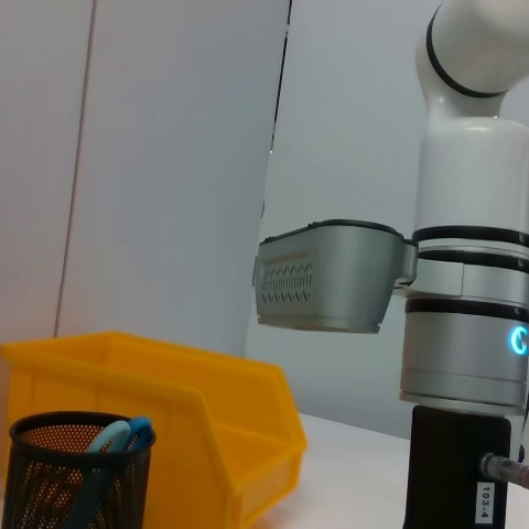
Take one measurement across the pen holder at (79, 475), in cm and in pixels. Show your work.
Real span ~ 7.7 cm
Edges: (7, 470), (148, 470)
Span in pixels = 148 - 7 = 141 px
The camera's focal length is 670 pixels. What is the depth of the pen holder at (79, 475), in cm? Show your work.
Depth = focal length * real span / span in pixels = 670 * 7.7 / 141 = 36.6 cm
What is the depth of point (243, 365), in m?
0.59
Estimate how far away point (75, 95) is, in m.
0.59
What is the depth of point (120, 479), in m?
0.37
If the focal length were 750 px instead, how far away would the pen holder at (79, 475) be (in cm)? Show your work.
Depth = focal length * real span / span in pixels = 750 * 7.7 / 141 = 41.0 cm
